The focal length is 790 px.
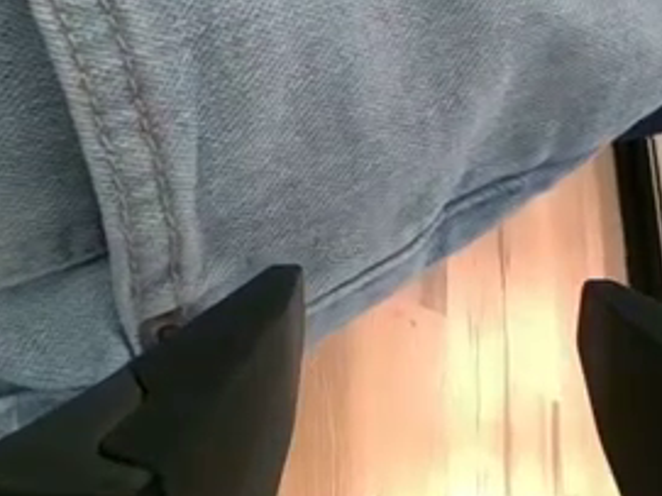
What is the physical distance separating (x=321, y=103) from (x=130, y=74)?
0.031 meters

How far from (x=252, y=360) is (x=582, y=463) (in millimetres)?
307

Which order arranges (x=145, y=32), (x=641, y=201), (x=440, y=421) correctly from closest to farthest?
(x=145, y=32), (x=440, y=421), (x=641, y=201)

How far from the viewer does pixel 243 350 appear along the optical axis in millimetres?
83

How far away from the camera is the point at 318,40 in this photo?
0.409 feet

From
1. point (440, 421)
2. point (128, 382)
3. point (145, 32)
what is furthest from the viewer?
point (440, 421)

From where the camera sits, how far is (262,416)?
91 mm

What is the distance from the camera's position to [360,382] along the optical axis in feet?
0.821

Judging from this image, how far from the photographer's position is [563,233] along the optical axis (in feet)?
1.284

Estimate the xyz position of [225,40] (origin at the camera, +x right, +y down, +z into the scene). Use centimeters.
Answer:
(-1.6, -3.1, 11.9)

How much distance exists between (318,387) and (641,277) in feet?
0.931

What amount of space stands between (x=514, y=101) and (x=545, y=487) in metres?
0.228

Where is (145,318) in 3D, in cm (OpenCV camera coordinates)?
(-3.0, 1.1, 13.4)

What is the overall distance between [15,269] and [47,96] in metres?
0.029

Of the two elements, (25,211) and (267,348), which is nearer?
(267,348)

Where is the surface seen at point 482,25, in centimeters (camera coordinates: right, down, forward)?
(2.6, -3.8, 13.3)

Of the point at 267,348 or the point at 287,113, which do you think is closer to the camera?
the point at 267,348

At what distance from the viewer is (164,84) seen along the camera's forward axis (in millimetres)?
116

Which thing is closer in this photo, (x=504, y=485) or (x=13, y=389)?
(x=13, y=389)

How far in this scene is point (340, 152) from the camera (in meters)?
0.132

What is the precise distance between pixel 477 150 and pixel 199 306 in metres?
0.058

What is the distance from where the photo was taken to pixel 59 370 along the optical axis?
0.443 feet

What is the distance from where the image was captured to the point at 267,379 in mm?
92
